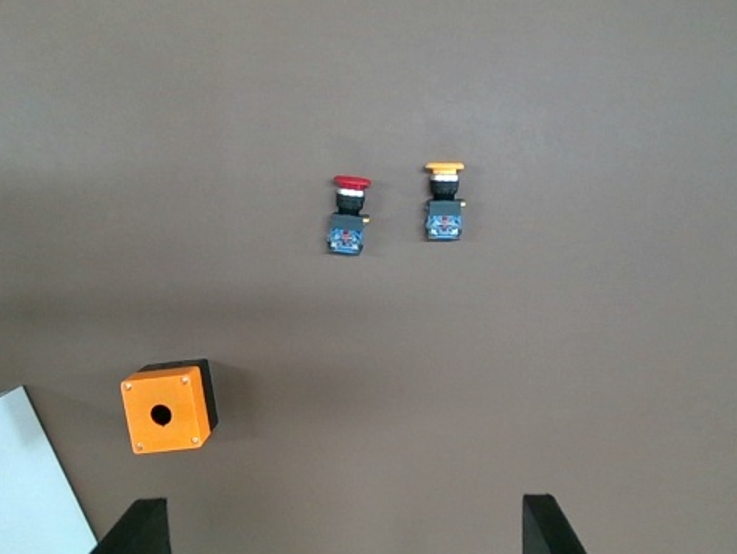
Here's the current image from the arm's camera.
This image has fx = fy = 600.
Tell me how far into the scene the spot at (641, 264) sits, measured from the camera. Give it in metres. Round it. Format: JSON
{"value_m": 0.63}

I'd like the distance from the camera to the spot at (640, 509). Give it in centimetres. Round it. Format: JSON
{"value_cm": 67}

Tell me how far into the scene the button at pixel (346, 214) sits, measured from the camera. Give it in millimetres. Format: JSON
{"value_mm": 612}

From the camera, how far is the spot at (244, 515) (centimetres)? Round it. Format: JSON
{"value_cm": 68}

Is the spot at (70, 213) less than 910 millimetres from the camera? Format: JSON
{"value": true}

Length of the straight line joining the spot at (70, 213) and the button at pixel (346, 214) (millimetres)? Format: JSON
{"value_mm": 297}

